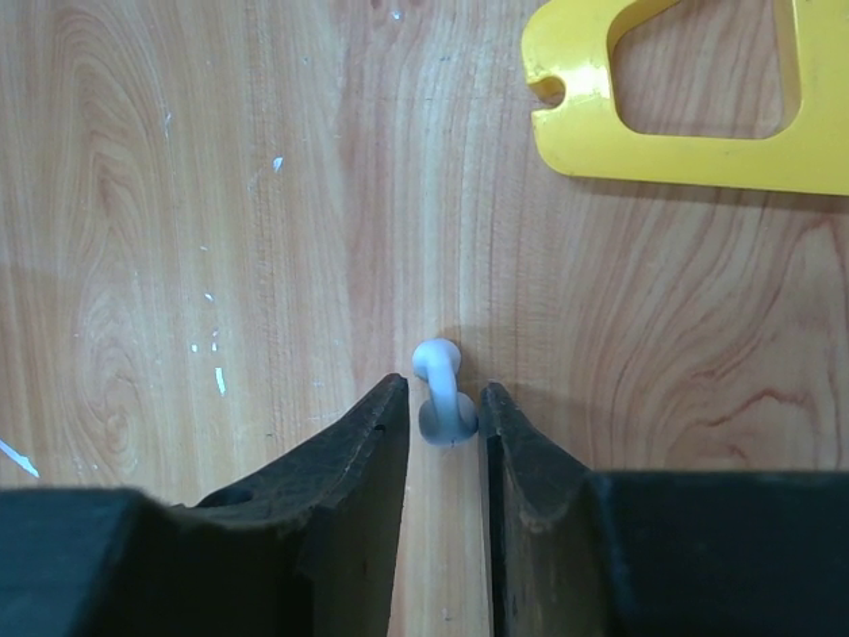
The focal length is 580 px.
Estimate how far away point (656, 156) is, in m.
0.119
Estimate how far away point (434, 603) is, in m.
0.172
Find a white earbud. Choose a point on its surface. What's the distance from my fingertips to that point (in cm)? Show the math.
Where the fingertips would meet: at (441, 391), depth ≈ 14.9 cm
White earbud: at (448, 418), depth ≈ 14.5 cm
Forward = object depth - fingertip depth = 14.5 - 14.9 = -0.4 cm
Right of the fingertips ≈ 0.2 cm
Down from the fingertips ≈ 0.6 cm
Distance = sqrt(forward^2 + right^2 + down^2) = sqrt((-0.4)^2 + 0.2^2 + 0.6^2) = 0.7 cm
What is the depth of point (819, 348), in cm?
13.0
